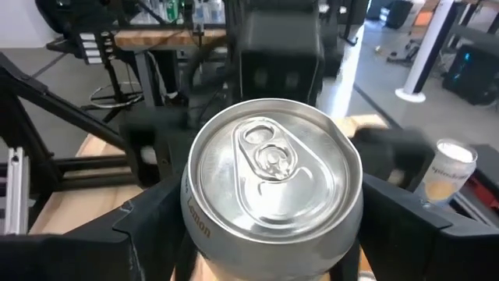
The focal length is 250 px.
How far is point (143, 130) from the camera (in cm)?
15.1
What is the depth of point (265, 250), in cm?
7.0
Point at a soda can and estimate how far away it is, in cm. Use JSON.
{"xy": [453, 165], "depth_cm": 38.4}
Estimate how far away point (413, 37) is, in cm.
424.7
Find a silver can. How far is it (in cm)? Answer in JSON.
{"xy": [270, 193], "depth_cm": 7.6}
